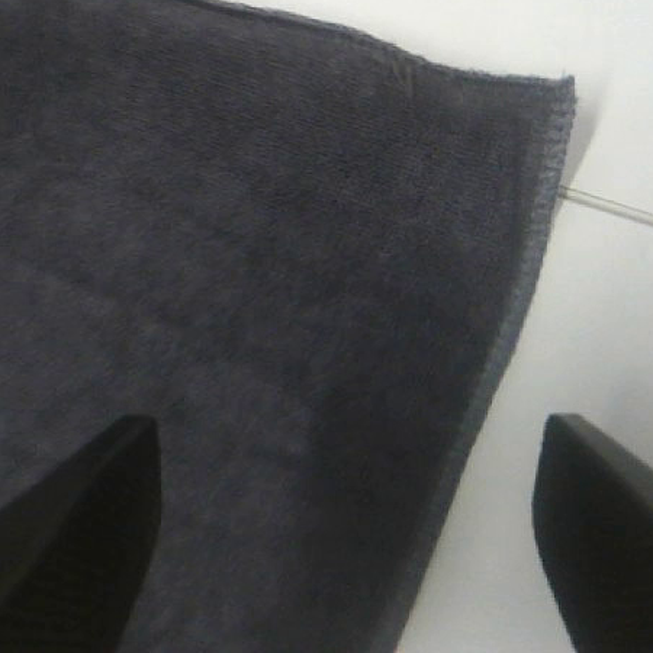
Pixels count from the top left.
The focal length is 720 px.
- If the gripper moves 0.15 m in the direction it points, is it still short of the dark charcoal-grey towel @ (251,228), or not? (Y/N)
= N.
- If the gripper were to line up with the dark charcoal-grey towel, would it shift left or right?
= left
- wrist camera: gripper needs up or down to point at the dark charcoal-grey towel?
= up
